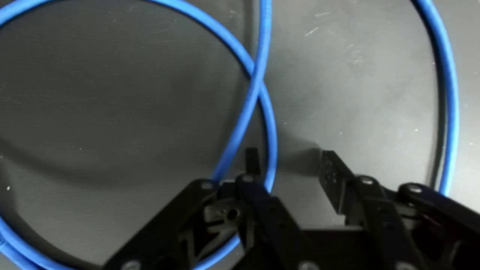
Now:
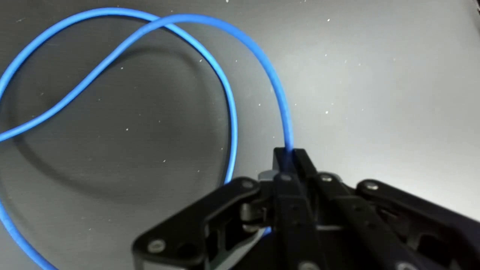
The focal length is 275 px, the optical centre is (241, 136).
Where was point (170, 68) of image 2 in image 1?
out of view
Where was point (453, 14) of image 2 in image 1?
out of view
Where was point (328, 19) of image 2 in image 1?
out of view
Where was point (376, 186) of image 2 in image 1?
on the gripper
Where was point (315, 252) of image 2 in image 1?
on the gripper
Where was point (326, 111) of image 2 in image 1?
out of view
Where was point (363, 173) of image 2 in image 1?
out of view
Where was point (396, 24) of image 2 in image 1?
out of view
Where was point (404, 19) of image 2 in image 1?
out of view
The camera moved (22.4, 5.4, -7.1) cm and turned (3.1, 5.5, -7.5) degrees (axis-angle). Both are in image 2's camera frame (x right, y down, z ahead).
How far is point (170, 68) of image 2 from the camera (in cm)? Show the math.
Same point in image 1: out of view, so can't triangulate
Depth ≈ 25.9 cm
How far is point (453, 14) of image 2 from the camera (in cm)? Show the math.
Same point in image 1: out of view, so can't triangulate
Depth ≈ 28.2 cm
